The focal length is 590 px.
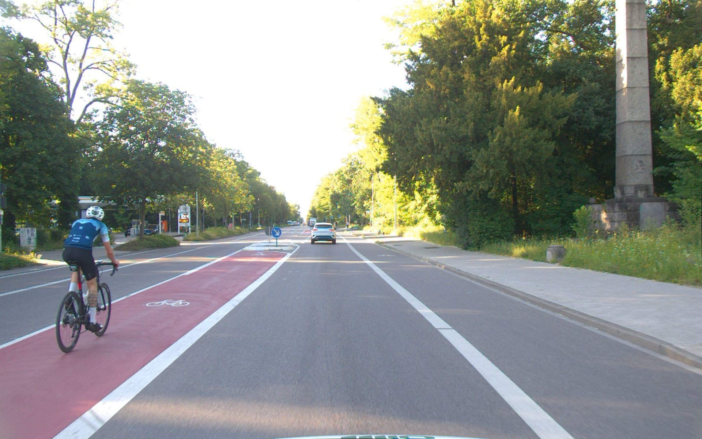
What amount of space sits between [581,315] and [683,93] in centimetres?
1811

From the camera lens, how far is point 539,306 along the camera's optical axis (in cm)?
1083

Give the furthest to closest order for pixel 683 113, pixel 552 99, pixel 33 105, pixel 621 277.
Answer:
pixel 33 105
pixel 552 99
pixel 683 113
pixel 621 277

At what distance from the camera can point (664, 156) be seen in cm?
2738

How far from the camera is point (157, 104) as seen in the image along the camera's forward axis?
42.7 m

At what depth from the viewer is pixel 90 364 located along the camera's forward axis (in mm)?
6282

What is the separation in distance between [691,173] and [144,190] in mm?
31277

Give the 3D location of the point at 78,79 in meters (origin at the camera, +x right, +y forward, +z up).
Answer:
(-21.98, 46.54, 10.21)

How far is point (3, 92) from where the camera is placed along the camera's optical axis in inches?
1393

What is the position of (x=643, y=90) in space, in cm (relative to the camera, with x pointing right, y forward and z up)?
(1222, 2515, 509)

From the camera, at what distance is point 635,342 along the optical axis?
764cm

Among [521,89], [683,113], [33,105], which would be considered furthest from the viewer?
[33,105]

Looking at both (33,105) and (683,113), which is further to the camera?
(33,105)

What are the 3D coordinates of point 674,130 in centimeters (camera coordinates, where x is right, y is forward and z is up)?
(1253, 2328, 322)

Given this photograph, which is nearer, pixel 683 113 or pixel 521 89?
pixel 683 113

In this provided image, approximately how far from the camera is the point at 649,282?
1304 centimetres

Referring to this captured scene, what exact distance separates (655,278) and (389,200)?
2380 inches

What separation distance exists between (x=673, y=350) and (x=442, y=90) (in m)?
20.5

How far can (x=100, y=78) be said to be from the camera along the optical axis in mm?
48348

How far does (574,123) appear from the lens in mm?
27936

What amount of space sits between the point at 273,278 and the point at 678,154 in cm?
1790

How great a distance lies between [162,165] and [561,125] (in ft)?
86.3

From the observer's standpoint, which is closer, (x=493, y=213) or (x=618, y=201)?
(x=618, y=201)
